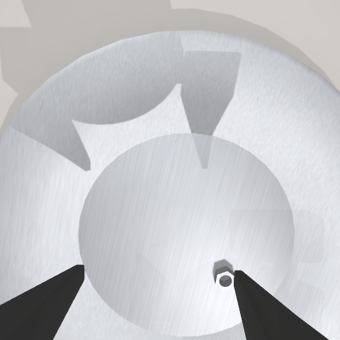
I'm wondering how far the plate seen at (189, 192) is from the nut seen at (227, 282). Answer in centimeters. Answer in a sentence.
The direct distance between the nut seen at (227, 282) and the plate seen at (189, 192) works out to 6.9 cm.
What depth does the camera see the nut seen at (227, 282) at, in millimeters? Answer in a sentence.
The camera is separated from the nut seen at (227, 282) by 172 mm.
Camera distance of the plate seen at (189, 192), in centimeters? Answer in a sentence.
The distance between the lens and the plate seen at (189, 192) is 16.6 cm.
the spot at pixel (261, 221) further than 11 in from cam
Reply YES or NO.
NO
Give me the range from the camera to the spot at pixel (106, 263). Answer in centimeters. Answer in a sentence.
From the lens, the spot at pixel (106, 263) is about 17.6 cm away.
